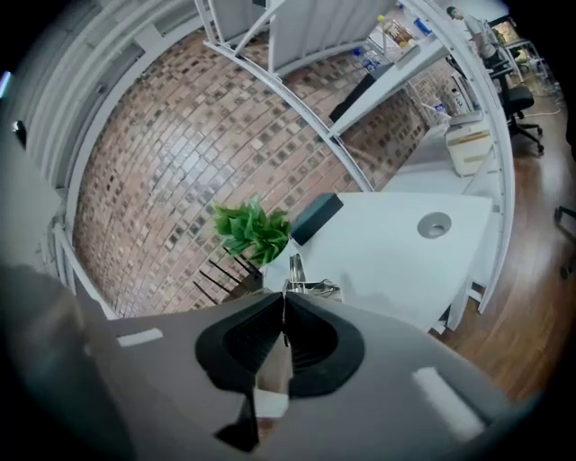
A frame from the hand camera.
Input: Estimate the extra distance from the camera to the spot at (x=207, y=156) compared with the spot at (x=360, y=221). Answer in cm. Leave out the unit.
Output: 19.4
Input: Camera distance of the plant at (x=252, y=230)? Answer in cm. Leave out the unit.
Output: 34.8
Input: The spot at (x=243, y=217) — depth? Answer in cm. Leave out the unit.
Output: 32.7
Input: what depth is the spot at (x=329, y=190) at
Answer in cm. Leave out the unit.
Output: 65.4
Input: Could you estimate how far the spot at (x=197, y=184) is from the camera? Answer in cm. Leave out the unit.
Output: 58.3
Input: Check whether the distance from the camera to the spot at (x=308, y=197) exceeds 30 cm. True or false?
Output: True
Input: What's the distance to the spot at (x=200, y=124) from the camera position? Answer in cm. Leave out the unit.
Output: 51.6
